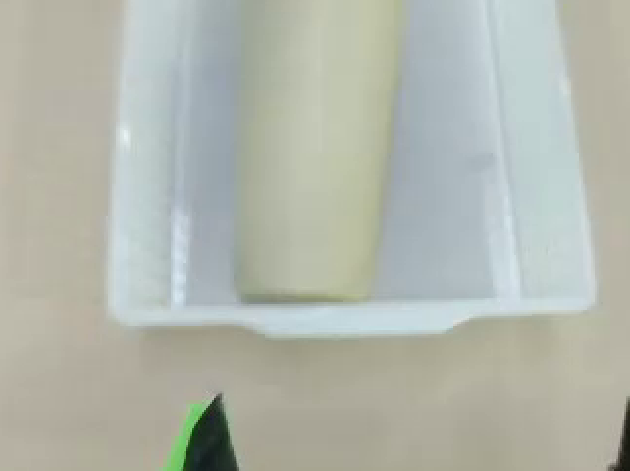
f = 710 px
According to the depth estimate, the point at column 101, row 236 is 14.9 inches from the camera.
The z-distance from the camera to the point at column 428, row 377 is 14.2 inches.
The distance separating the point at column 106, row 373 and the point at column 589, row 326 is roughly 10.2 inches.
